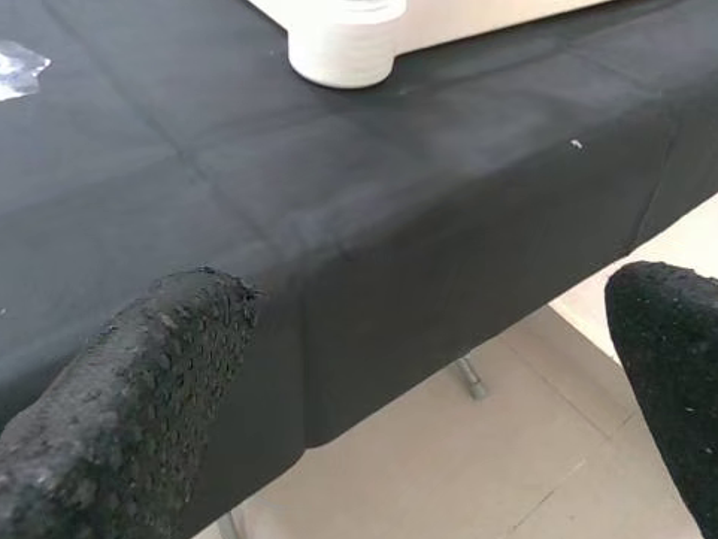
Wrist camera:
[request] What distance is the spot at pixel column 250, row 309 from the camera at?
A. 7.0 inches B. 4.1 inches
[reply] B
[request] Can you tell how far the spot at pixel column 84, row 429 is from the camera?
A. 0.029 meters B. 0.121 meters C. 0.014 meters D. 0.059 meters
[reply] D
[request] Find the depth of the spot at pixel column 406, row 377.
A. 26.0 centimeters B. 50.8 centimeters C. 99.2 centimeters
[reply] A
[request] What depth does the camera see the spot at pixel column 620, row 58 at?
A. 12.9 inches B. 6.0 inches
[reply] A
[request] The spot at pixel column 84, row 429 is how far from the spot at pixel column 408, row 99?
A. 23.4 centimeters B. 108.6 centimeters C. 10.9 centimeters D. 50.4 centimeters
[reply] A
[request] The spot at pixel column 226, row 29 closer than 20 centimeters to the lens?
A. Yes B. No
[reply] B
